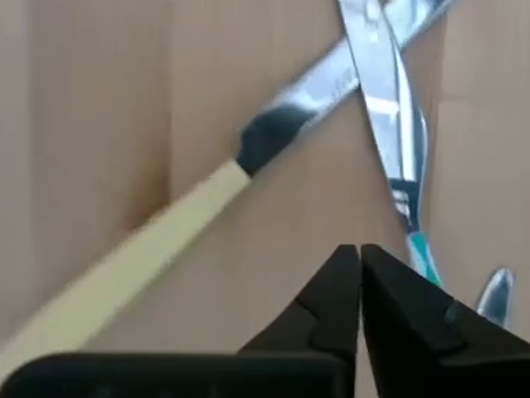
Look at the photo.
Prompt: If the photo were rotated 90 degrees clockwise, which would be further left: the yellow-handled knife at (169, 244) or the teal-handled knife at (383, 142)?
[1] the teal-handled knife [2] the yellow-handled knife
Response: 2

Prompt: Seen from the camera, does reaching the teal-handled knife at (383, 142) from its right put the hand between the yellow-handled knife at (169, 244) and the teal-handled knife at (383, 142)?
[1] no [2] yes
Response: 1

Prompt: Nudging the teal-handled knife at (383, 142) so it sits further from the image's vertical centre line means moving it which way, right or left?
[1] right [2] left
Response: 1

